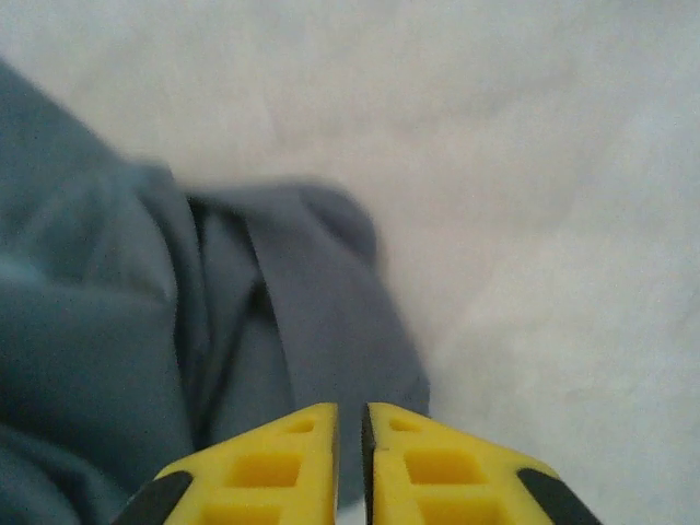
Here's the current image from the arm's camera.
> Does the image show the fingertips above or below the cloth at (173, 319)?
Below.
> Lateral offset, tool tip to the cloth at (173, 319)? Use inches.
Left 2.6 in.
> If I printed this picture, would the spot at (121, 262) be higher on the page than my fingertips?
Yes.
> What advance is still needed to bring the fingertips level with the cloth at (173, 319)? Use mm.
Roughly 69 mm.
